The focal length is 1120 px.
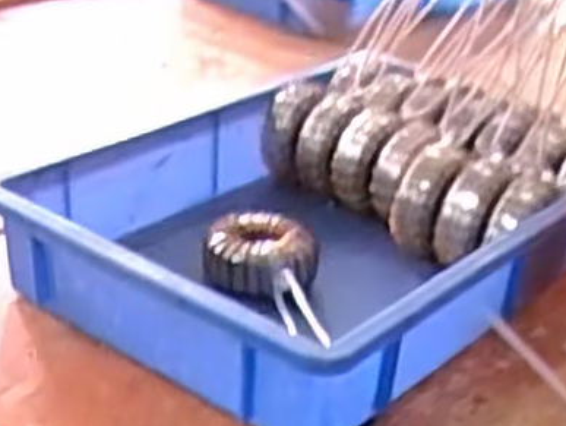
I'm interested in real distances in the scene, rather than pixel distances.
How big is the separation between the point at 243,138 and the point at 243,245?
0.484ft

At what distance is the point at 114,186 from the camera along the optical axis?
0.79 m

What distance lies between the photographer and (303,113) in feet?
2.87

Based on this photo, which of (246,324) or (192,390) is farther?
(192,390)

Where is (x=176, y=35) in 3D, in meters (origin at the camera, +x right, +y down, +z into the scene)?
(-0.121, -0.200, 1.279)

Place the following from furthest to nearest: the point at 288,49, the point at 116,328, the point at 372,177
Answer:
the point at 288,49 → the point at 372,177 → the point at 116,328

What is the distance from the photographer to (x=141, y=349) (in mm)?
702

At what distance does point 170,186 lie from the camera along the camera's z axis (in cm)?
83.9

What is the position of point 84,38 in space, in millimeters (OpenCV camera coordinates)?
(-215, -188, 1229)

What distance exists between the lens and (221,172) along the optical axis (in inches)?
34.47

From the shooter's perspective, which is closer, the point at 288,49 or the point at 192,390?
the point at 192,390

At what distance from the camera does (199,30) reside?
4.273 feet

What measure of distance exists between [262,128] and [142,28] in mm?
455

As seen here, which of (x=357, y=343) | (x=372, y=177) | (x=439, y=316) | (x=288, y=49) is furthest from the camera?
(x=288, y=49)

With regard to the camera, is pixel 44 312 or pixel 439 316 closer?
pixel 439 316

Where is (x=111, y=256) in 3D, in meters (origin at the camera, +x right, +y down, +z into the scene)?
(-0.098, 0.025, 0.645)

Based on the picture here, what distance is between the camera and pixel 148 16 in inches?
52.02

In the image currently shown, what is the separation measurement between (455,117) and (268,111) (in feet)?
0.48

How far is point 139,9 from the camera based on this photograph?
1353 mm

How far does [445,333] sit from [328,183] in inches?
9.20

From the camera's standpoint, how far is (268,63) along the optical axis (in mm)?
1202

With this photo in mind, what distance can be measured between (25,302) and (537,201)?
0.34 meters

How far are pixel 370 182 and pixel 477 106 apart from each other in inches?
4.12
